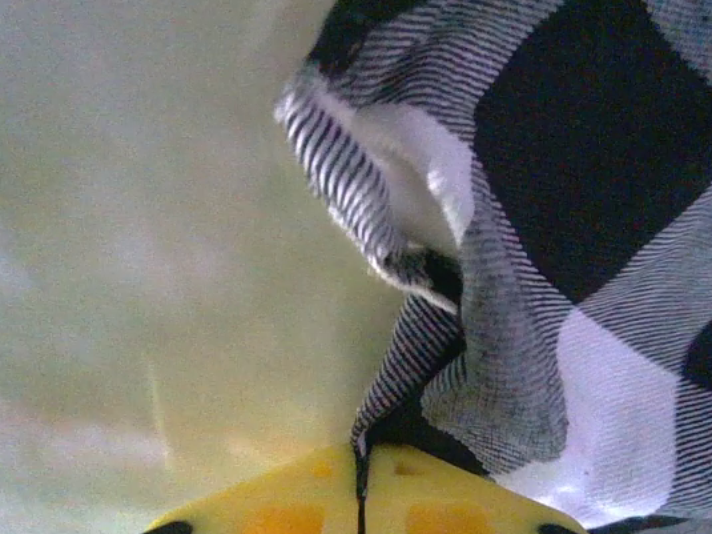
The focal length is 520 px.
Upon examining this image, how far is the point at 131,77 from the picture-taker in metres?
0.061

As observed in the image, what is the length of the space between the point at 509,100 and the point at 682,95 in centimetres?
3.2

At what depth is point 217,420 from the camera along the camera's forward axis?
8.4 cm

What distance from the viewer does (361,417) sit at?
0.291ft

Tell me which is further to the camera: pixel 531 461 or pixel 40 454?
pixel 531 461

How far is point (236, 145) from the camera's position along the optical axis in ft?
0.225

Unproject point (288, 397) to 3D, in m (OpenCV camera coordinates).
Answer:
(-0.011, 0.022, 0.088)

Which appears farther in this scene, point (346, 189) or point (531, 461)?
point (531, 461)

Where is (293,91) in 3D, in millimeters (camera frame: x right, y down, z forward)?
(-8, -23, 68)

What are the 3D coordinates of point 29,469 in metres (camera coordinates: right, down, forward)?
(-0.048, 0.030, 0.076)

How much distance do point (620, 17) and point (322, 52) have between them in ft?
0.155

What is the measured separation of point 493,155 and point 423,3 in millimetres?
24

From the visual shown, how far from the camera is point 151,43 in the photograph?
0.199 feet

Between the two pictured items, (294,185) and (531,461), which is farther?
(531,461)

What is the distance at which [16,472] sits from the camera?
7.5 cm

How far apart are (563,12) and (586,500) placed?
9.0 cm

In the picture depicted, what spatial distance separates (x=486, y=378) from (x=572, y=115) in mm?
44

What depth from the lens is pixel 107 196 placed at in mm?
65

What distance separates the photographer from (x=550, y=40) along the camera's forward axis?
7.7 cm

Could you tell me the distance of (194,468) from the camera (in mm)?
87

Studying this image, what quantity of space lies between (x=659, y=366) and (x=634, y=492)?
0.027 metres
